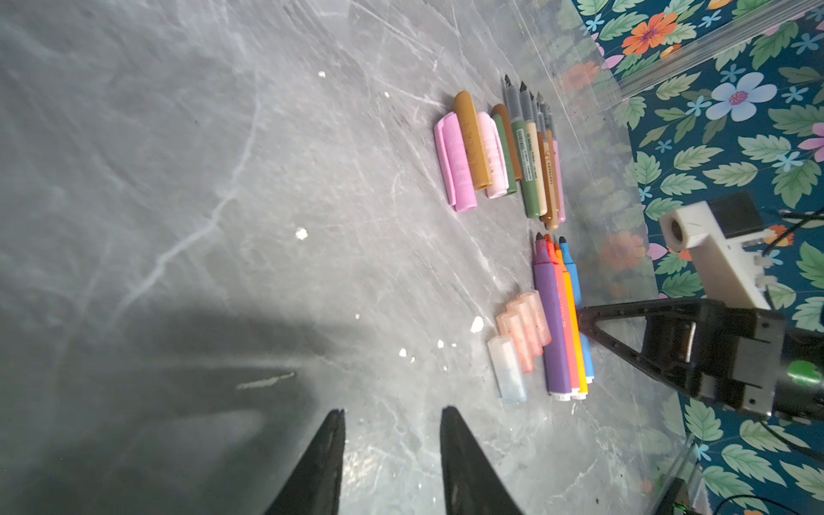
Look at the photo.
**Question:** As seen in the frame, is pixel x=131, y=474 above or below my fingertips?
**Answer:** In the frame, pixel x=131, y=474 is below the fingertips.

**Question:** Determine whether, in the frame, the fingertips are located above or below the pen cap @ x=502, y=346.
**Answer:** In the frame, the fingertips are below the pen cap @ x=502, y=346.

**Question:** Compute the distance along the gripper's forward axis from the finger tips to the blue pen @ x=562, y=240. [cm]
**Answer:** 18 centimeters.

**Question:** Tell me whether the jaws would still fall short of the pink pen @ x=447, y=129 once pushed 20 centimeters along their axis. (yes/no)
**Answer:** no

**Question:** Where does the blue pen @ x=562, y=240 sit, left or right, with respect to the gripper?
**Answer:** Hmm, right.

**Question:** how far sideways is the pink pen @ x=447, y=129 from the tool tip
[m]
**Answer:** Roughly 0.04 meters to the right.

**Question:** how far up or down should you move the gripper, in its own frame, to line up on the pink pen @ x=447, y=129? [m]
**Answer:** Shift 0.08 meters up.

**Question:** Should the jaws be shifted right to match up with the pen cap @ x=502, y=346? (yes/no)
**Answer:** yes

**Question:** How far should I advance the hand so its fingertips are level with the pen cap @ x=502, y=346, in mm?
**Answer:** 75 millimeters.

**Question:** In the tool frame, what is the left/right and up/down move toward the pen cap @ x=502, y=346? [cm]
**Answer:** It's 7 centimeters to the right and 4 centimeters down in the gripper's frame.

